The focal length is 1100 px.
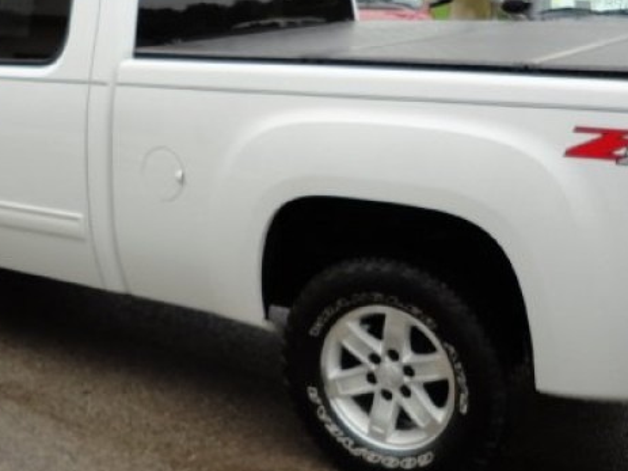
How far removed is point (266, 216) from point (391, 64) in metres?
0.68

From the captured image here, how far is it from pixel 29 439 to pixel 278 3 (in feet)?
7.22

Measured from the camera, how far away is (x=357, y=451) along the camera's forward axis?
3.81 metres

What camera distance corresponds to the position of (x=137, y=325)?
547 cm

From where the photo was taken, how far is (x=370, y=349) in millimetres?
3756

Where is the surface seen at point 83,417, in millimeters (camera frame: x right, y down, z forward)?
(-921, 725, 4362)

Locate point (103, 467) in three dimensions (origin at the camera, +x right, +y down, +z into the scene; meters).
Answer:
(-0.76, 0.83, 3.93)

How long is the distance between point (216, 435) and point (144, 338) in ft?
3.81

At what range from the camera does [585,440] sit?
4309 millimetres

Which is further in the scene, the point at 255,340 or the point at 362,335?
the point at 255,340

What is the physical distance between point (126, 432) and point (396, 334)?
1.22 m

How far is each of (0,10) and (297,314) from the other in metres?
1.84

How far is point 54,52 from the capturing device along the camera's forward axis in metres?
4.27

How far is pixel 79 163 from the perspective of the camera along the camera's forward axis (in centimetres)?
419

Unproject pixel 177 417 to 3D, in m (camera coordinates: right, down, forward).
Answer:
(-0.55, 0.73, 4.40)

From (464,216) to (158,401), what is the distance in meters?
1.82

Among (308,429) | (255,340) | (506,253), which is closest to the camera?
(506,253)

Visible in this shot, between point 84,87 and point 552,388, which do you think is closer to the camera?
point 552,388

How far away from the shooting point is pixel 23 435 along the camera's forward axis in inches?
164

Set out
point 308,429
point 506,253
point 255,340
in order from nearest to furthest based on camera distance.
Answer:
point 506,253
point 308,429
point 255,340

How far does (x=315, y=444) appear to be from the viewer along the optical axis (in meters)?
4.09

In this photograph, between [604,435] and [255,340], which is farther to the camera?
[255,340]

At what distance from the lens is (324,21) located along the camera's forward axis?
17.2 feet
